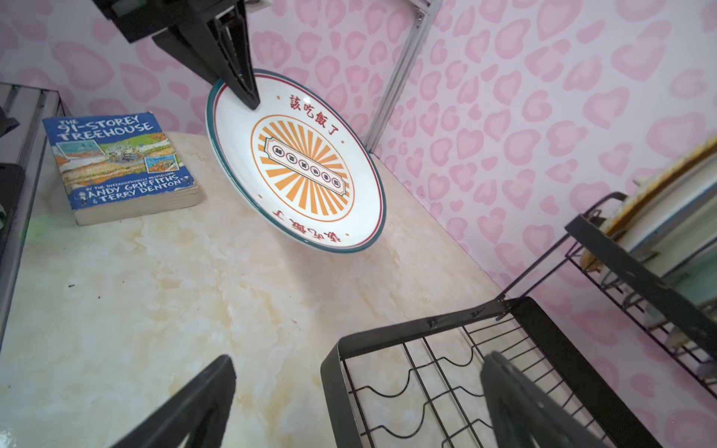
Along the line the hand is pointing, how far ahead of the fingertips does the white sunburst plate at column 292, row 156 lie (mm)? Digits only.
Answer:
193
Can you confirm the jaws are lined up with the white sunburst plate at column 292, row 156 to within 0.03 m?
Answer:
no
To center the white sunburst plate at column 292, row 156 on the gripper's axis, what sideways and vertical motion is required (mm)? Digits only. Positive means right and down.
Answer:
-61, -32
